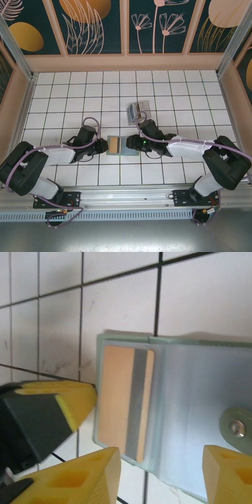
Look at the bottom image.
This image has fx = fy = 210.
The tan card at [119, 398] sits 8.5 centimetres from the gripper's fingertips.
